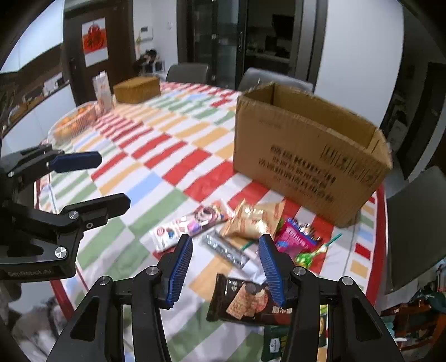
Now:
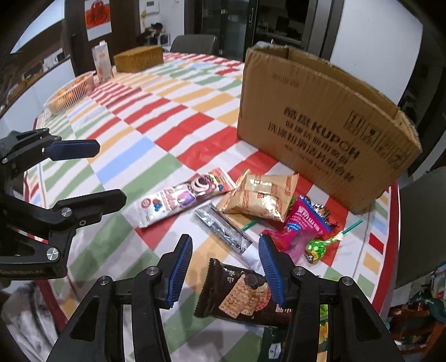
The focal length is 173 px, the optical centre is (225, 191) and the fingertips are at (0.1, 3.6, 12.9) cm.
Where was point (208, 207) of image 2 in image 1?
[213, 233]
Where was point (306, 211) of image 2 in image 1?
[293, 230]
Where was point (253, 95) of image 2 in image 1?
[244, 136]
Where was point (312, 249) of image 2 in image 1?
[299, 261]
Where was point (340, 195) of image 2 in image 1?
[324, 213]
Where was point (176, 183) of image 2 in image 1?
[184, 214]
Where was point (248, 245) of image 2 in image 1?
[247, 261]
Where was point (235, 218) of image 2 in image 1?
[235, 240]
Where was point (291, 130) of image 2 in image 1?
[277, 164]
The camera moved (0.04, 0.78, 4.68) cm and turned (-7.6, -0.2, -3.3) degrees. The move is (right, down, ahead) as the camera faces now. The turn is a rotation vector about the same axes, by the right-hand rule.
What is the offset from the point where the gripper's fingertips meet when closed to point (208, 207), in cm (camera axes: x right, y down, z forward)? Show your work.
In image 1: (213, 233)
Lens distortion: small
Without the rotation = (213, 233) rotated by (7.6, 0.2, 3.3) degrees = (212, 209)
Shift in x = 212 - 208 = 4 px, too small to triangulate
Depth: about 18.7 cm
Right of the camera = (x - centre x) * depth / focal length = (208 - 225) * 18.7 / 173 = -1.8 cm
Down from the camera = (y - centre y) * depth / focal length = (207 - 191) * 18.7 / 173 = 1.7 cm
From the fingertips = (right, down, depth) - fingertips = (-1.8, 1.7, 18.7) - (0.1, 3.6, 12.9) = (-1.9, -1.9, 5.8) cm
Between the fingers? no
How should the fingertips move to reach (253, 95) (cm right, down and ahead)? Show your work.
In image 1: (244, 136)
Lens distortion: too large to triangulate
Depth: about 19.5 cm
Right of the camera: about 3.6 cm
Down from the camera: about -12.5 cm
From the fingertips = (right, down, depth) - fingertips = (3.6, -12.5, 19.5) - (0.1, 3.6, 12.9) = (3.5, -16.1, 6.6) cm
Between the fingers? no
